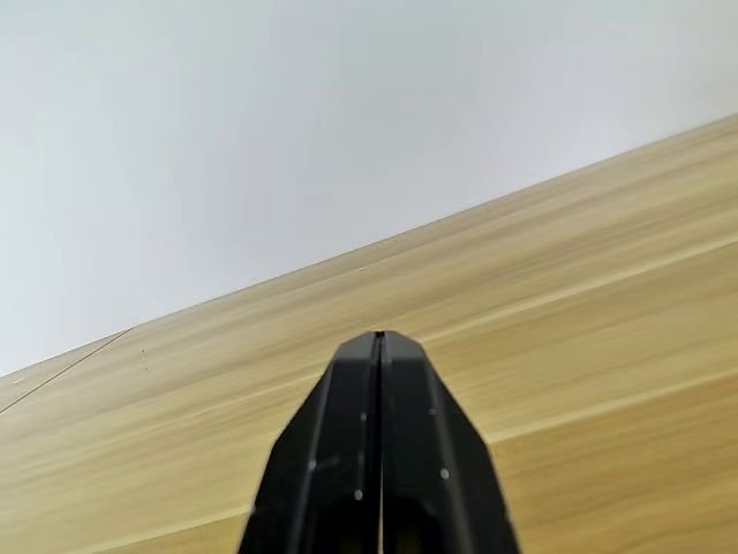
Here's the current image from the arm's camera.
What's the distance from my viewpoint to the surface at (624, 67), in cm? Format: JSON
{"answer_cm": 51.0}
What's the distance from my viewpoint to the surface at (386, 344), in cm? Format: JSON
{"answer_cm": 8.2}
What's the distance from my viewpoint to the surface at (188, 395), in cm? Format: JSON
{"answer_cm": 33.3}
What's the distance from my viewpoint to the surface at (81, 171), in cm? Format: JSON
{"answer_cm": 54.0}
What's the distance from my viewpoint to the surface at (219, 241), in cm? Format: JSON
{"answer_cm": 58.8}
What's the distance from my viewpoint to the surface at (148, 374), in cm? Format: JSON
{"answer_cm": 41.9}
